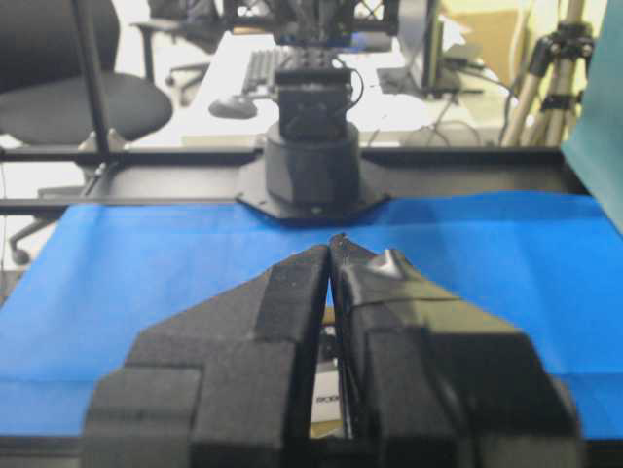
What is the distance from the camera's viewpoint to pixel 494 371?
80 millimetres

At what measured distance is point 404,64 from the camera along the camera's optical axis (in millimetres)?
1460

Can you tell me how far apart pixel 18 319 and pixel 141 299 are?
0.393ft

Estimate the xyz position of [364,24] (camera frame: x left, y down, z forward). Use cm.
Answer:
(-6.3, -24.4, 70.7)

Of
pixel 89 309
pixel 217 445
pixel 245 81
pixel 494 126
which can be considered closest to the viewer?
pixel 217 445

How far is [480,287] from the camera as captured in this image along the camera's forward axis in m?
0.672

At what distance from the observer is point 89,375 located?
1.838 feet

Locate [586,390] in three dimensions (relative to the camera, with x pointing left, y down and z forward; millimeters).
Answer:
(-239, 126, 541)

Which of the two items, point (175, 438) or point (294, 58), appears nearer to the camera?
point (175, 438)

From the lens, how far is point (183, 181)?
905 mm

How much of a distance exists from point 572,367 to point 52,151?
31.76 inches

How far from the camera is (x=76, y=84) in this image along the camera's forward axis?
2.057 m

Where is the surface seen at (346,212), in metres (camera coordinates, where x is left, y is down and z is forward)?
(-0.047, -0.038, 0.786)

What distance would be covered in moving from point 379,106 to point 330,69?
1.670ft

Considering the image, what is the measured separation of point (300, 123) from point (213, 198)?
15.9cm

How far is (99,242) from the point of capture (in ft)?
2.478

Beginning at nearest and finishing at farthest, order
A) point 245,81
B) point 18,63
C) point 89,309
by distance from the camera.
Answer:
point 89,309, point 245,81, point 18,63

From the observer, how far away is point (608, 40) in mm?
810

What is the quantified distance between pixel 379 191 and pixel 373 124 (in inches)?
14.37

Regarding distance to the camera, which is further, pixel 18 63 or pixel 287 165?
pixel 18 63

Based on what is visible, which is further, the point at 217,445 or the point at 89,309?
the point at 89,309

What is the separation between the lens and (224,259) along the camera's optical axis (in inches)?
28.35

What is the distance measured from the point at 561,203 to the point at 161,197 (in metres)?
0.527
